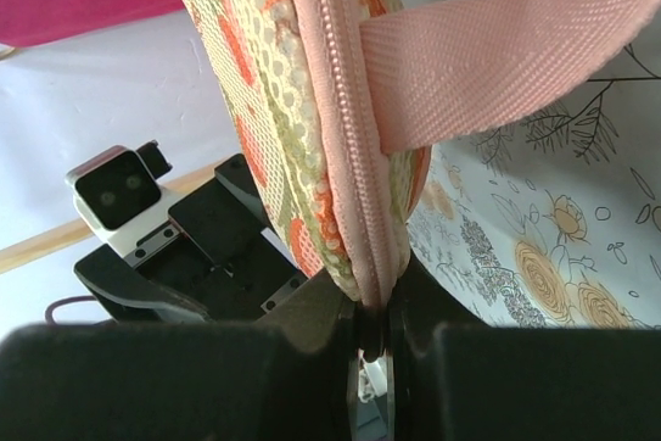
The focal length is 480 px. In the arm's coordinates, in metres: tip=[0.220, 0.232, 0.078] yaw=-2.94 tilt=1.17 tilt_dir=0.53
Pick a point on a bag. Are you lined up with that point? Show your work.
Bag: at (343, 82)
Spot straight below the gripper: (554, 163)
Offset right in the image ≈ 0.000 m
Offset up in the image ≈ 0.089 m
Image right, in the arm's axes = (cos(yaw), sin(yaw)) = (cos(-2.94), sin(-2.94)) = (-0.980, -0.200)
Image up, in the arm's axes = (-sin(yaw), cos(yaw)) = (0.200, -0.980)
Move = offset right × image right + offset up × image up = 0.000 × (-0.980, -0.200) + 0.089 × (0.200, -0.980) = (0.018, -0.087) m
Target = tip + move = (0.220, 0.232) + (0.018, -0.087) = (0.238, 0.145) m
Distance to move = √(0.018² + (-0.087)²) = 0.089 m
Lined up (within 0.02 m)? 0.089 ≥ 0.02, so no
